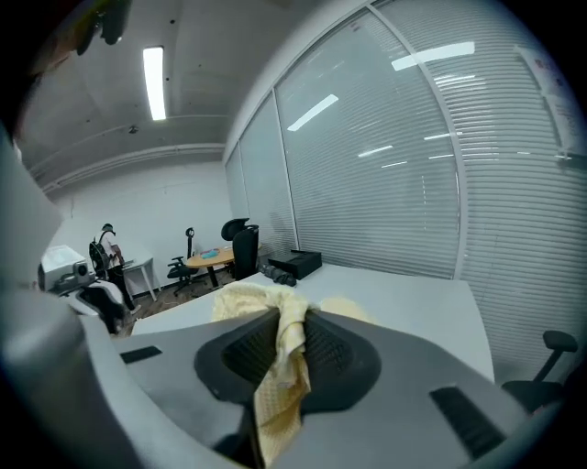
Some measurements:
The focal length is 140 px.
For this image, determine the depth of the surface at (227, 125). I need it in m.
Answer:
2.035 m
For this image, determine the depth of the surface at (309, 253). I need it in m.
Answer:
0.799 m
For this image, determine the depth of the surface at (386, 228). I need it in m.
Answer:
0.595 m
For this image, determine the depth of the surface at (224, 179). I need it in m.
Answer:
2.706 m
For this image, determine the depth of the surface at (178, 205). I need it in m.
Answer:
2.264 m
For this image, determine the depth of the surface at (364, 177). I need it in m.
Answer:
0.625 m
